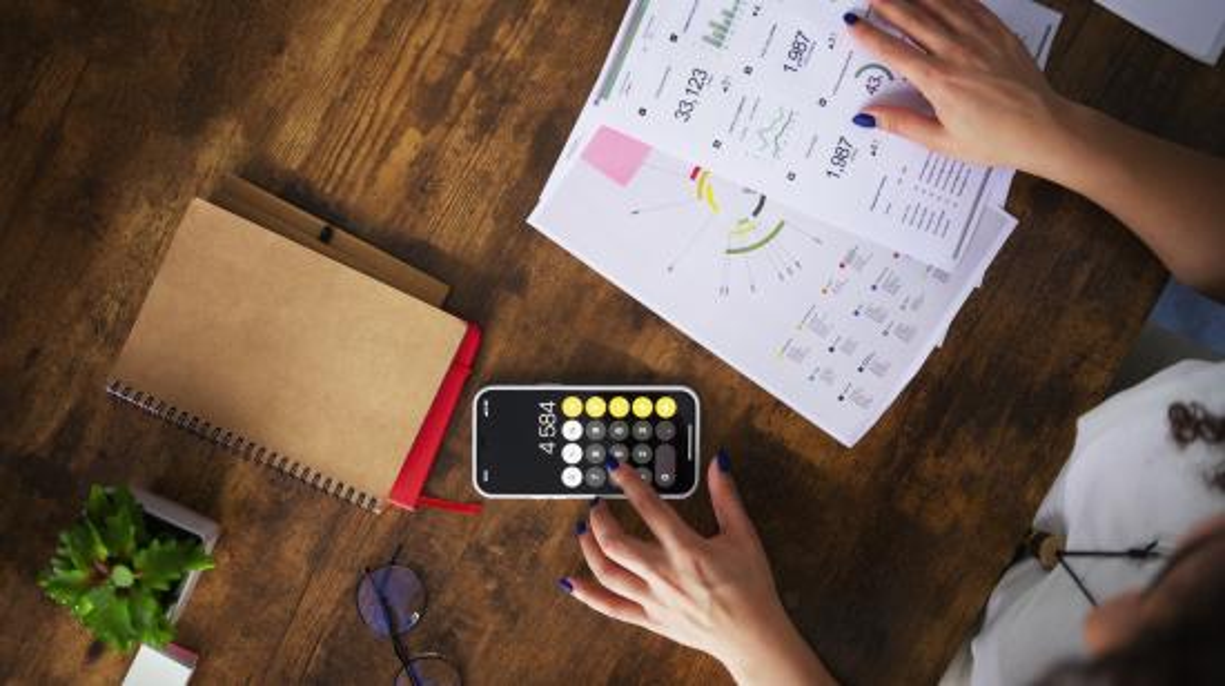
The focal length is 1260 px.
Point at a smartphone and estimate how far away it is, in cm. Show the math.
Pixel: (584, 439)
Opposite edges: (473, 444), (698, 437)
Size in the image = √((698 − 473)² + (444 − 437)²) = 225 px
True size ≈ 14.8 cm
Distance from the camera = focal length × true size ÷ size in the image = 1260 × 14.8 ÷ 225 = 82.9 cm
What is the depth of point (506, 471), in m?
0.830
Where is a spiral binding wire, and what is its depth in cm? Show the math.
Pixel: (241, 446)
Opposite edges: (108, 384), (381, 508)
Size in the image = √((381 − 108)² + (508 − 384)²) = 300 px
True size ≈ 19.2 cm
Distance from the camera = focal length × true size ÷ size in the image = 1260 × 19.2 ÷ 300 = 80.6 cm
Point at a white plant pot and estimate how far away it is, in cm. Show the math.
Pixel: (190, 528)
Opposite edges: (159, 495), (185, 606)
Size in the image = √((185 − 159)² + (606 − 495)²) = 114 px
True size ≈ 7.3 cm
Distance from the camera = focal length × true size ÷ size in the image = 1260 × 7.3 ÷ 114 = 80.7 cm
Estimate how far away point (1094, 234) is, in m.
0.841
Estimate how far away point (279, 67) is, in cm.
81.5
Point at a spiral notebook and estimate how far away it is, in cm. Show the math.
Pixel: (295, 361)
Opposite edges: (152, 290), (442, 428)
Size in the image = √((442 − 152)² + (428 − 290)²) = 321 px
True size ≈ 20.5 cm
Distance from the camera = focal length × true size ÷ size in the image = 1260 × 20.5 ÷ 321 = 80.5 cm
